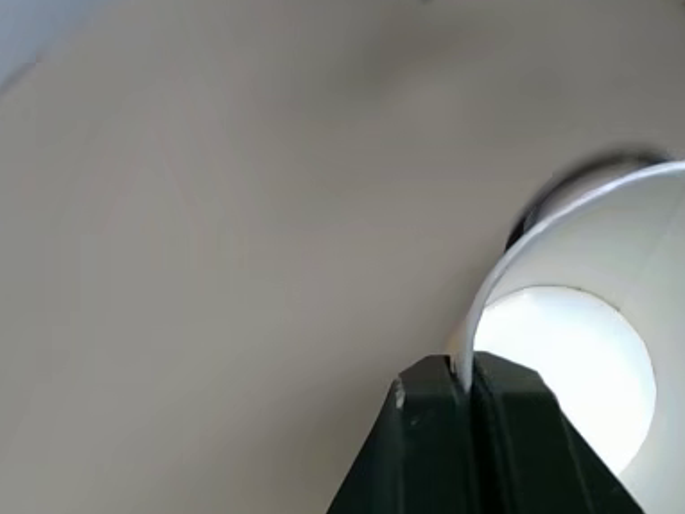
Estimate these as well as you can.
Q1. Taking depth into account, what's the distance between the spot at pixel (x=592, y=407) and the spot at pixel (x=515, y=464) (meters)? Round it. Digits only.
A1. 0.09

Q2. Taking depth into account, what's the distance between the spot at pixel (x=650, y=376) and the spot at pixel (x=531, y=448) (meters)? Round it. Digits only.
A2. 0.09

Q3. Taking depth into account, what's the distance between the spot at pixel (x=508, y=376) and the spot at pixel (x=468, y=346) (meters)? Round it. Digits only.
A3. 0.01

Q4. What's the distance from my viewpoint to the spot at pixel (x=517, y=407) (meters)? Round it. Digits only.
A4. 0.07

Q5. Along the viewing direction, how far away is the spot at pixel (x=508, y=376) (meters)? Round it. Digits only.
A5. 0.08

